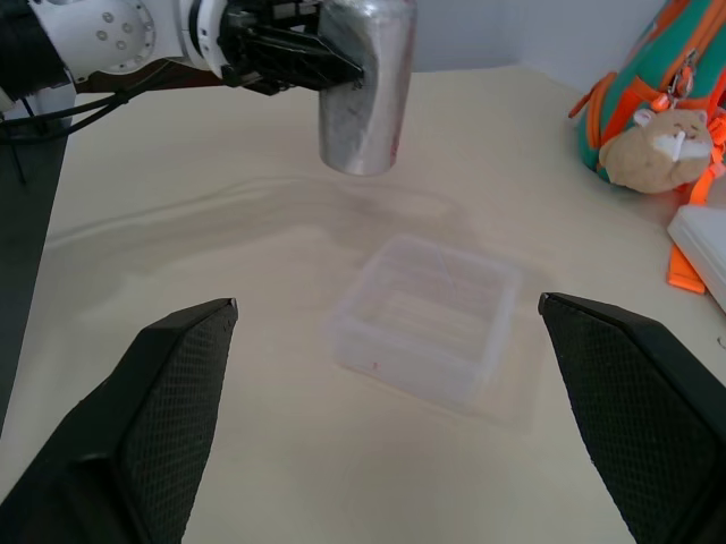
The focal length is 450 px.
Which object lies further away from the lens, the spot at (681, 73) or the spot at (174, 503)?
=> spot at (681, 73)
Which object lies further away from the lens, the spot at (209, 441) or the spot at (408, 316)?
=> spot at (408, 316)
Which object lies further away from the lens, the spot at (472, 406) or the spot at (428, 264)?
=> spot at (428, 264)
